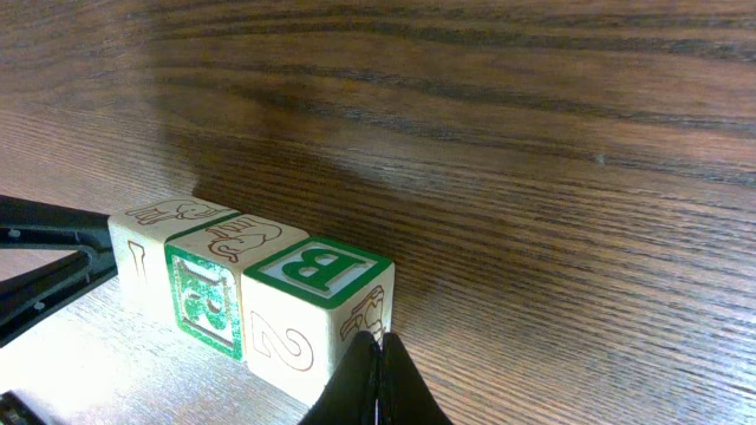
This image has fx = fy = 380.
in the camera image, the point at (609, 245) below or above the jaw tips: Above.
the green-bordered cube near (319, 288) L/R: Left.
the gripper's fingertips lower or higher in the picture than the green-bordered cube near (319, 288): Lower.
